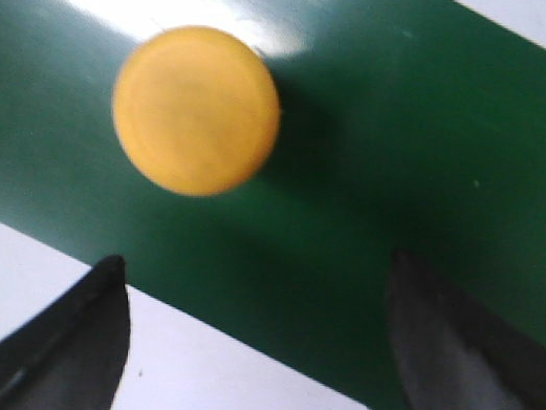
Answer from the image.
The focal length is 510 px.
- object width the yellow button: 3.8 cm
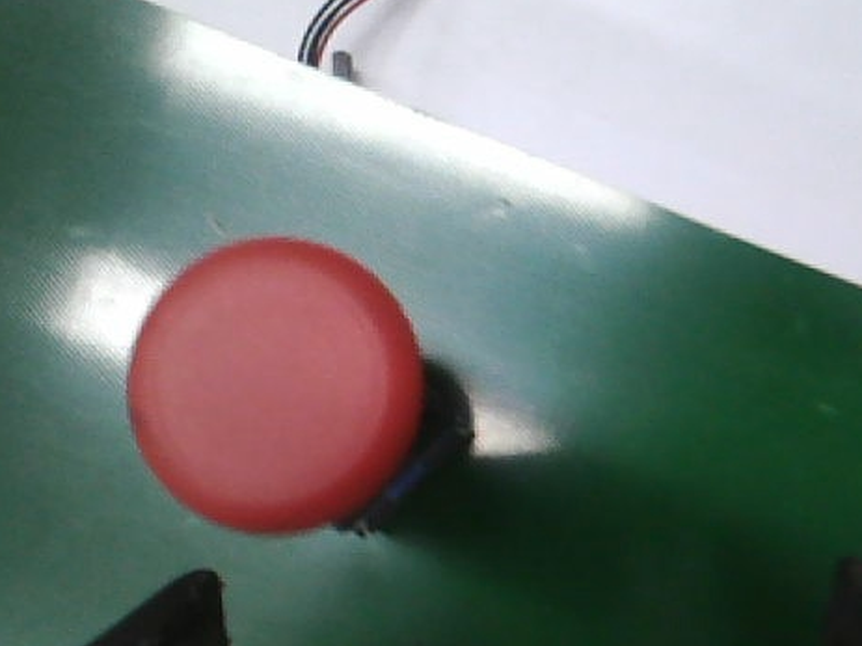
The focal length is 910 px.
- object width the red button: 2.9 cm
